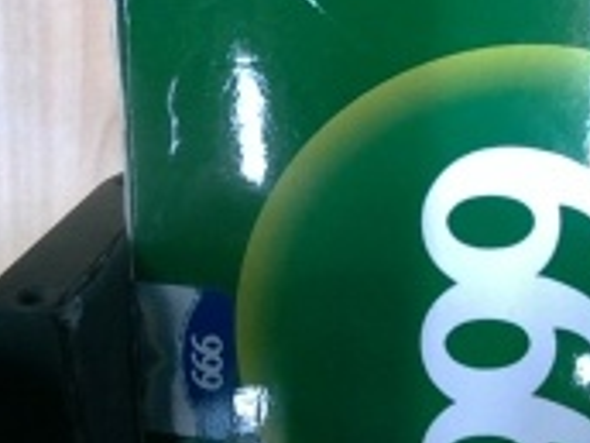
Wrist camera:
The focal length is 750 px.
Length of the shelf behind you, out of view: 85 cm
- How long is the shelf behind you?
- 85 cm
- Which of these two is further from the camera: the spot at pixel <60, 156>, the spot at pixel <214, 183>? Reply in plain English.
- The spot at pixel <60, 156>, by depth.
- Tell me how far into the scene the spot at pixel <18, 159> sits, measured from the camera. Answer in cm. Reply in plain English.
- Depth: 29.8 centimetres.
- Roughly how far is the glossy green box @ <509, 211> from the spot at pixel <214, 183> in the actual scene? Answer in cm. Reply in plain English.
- Estimated: 2.9 centimetres.
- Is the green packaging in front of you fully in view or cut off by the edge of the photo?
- cut off by the edge
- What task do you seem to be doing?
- I seem to be holding or reaching for a shiny green package with the gripper.
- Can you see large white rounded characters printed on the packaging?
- Yes, large white rounded characters are printed on it.
